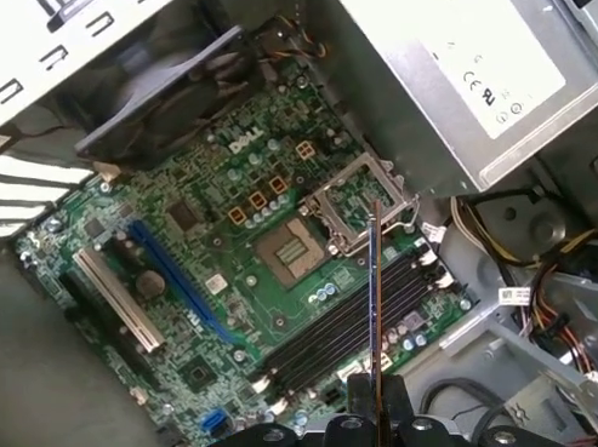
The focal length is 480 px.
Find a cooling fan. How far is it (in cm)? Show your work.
Location: (174, 78)
Endpoints: (76, 150), (240, 28)
Apparent size = √((240 − 76)² + (150 − 28)²) = 204 px
Physical size ≈ 8.6 cm
Depth = focal length × physical size / apparent size = 480 × 8.6 / 204 = 20.2 cm
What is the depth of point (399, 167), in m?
0.320
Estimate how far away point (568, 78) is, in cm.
21.3
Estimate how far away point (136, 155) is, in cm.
25.5
